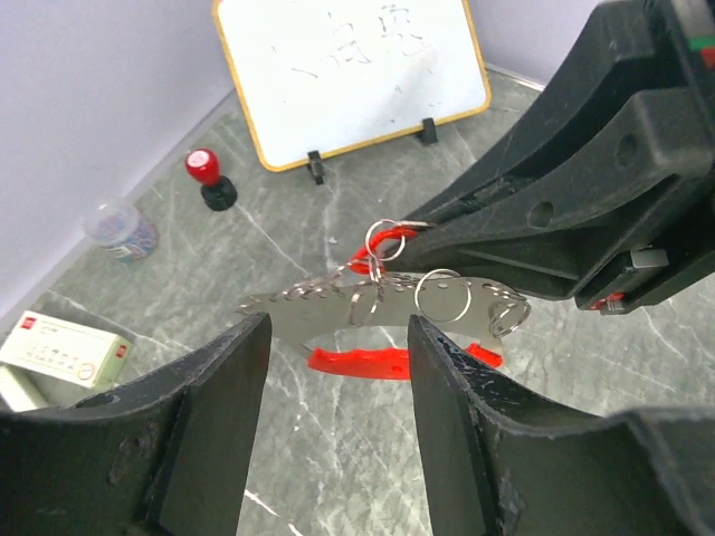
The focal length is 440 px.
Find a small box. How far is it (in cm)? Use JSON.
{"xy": [78, 354], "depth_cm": 43.0}
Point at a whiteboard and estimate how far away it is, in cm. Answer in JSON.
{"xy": [336, 77], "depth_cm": 52.5}
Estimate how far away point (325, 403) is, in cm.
42.5
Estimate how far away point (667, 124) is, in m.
0.098
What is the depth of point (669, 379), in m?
0.408
